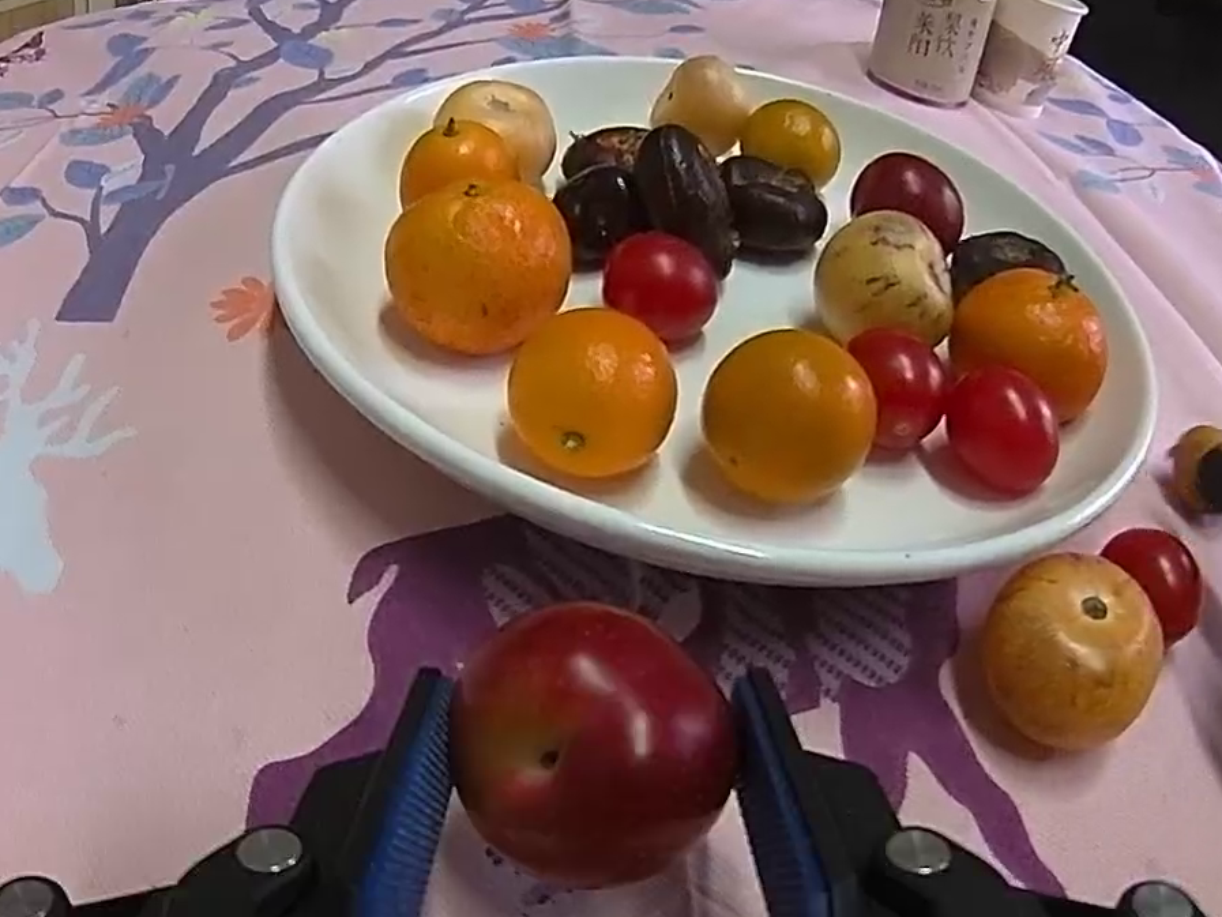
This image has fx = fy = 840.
To group a napkin with the drink can near (936, 22), which side of the photo, left or right, should it be placed on?

right

To pan the camera from the drink can near (936, 22) toward the red apple near (594, 743), which way should it turn, left or right?

left

Suppose the red apple near (594, 743) stays put and the cherry tomato near (1154, 577) is blown away from it. Would the cherry tomato near (1154, 577) drift to the right in the photo?

yes

Tearing strips off a print of this image starting at its top, which of the paper cup near (1026, 41) or the cherry tomato near (1154, 577) is torn away first?

the paper cup

Dragging the cherry tomato near (1154, 577) to the left in the image: away from the centre or toward the centre?

toward the centre

Cropping in from just one edge, from which edge, bottom or top, would the cherry tomato near (1154, 577) survive longer than the red apple near (594, 743)?

bottom

